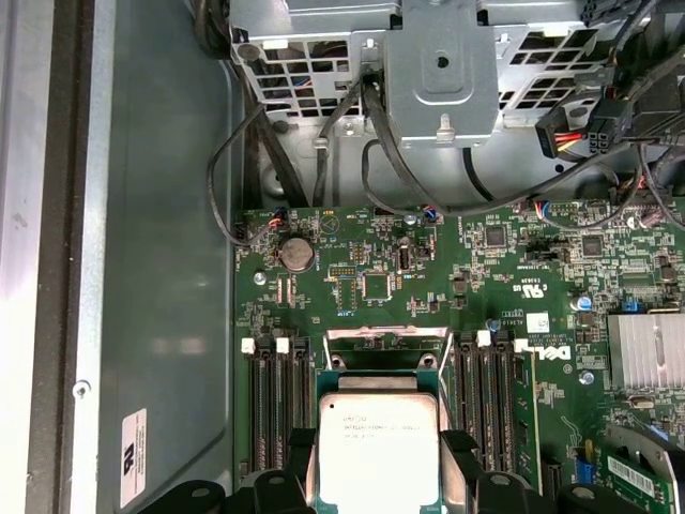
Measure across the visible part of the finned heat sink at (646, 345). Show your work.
Real size ≈ 4.2 cm
Opposite edges: (646, 314), (646, 388)
Size in pixels = 388 - 314 = 74 px
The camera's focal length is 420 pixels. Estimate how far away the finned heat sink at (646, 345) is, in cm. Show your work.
Distance = focal length * real size / size in pixels = 420 * 4.2 / 74 = 23.8 cm
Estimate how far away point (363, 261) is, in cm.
26.3
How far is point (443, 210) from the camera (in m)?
0.244
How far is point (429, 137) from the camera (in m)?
0.185
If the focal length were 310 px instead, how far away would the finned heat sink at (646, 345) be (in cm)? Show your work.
Distance = focal length * real size / size in pixels = 310 * 4.2 / 74 = 17.6 cm
